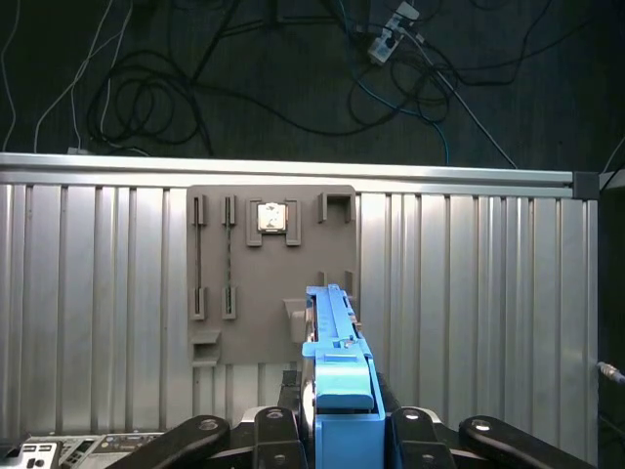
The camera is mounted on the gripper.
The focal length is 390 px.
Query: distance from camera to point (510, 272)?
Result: Around 51.3 centimetres.
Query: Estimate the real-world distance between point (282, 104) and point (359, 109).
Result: It's about 26.9 centimetres.
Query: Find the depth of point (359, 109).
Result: The camera is 135.0 centimetres from point (359, 109).
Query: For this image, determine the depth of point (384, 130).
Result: It's 135.8 centimetres away.
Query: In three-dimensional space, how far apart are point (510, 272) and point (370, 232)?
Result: Roughly 19.7 centimetres.
